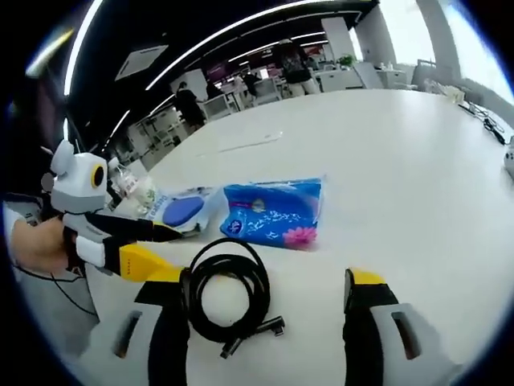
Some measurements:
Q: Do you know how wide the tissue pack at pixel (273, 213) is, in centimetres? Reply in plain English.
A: The tissue pack at pixel (273, 213) is roughly 8.1 centimetres across.
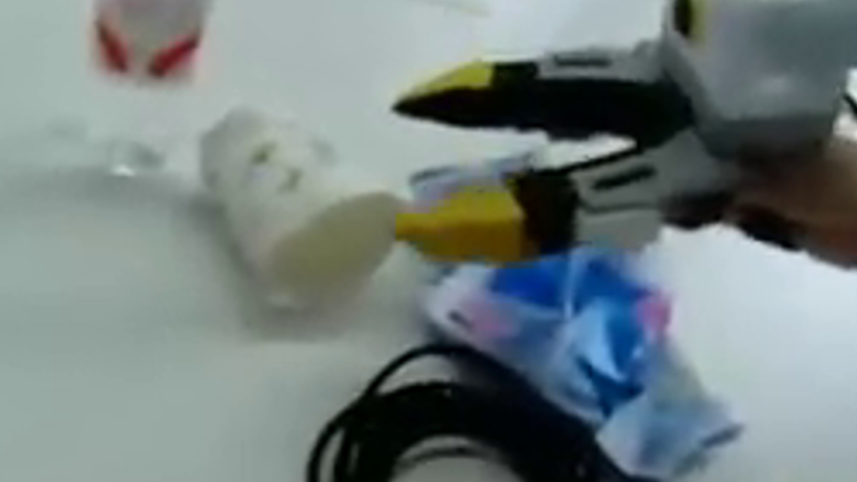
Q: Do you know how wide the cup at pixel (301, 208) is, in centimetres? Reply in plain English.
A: The cup at pixel (301, 208) is roughly 6.3 centimetres across.
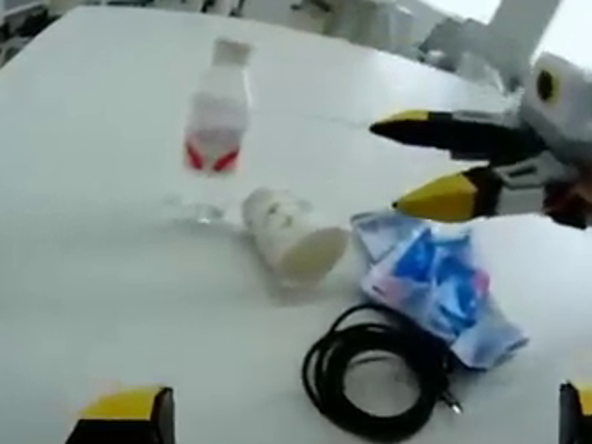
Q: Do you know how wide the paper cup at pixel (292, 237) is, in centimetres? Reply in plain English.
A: The paper cup at pixel (292, 237) is roughly 6.3 centimetres across.
